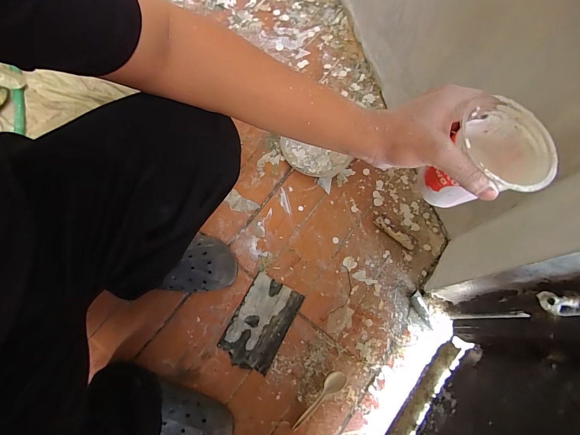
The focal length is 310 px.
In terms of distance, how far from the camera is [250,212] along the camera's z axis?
70.9cm

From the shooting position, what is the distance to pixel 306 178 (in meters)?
0.733

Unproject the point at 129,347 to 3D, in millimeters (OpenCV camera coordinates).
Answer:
(-326, 263, 624)

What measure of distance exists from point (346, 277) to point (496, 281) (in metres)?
0.289

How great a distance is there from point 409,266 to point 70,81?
959 millimetres

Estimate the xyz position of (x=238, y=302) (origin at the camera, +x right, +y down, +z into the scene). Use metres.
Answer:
(-0.110, 0.179, 0.652)

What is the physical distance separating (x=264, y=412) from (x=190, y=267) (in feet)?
1.033

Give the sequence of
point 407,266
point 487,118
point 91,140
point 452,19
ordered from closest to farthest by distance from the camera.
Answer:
point 487,118, point 91,140, point 452,19, point 407,266

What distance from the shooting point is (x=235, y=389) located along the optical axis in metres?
0.603

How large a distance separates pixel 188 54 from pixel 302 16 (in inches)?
30.51

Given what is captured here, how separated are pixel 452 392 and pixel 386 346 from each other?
155mm

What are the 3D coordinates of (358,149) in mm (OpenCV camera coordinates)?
(69, -69, 309)

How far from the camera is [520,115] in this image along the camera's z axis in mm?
293

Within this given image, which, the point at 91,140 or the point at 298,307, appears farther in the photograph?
the point at 298,307

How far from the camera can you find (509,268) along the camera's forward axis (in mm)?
396

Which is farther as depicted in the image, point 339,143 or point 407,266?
point 407,266

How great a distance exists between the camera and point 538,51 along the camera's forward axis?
378mm

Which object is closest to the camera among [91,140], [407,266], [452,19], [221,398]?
[91,140]

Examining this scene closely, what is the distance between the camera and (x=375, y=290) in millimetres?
664

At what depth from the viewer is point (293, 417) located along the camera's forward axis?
58.9cm

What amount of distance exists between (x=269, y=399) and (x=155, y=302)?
30.9cm

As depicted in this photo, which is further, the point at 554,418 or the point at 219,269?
the point at 219,269

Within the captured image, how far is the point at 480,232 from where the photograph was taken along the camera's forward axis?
1.840 ft
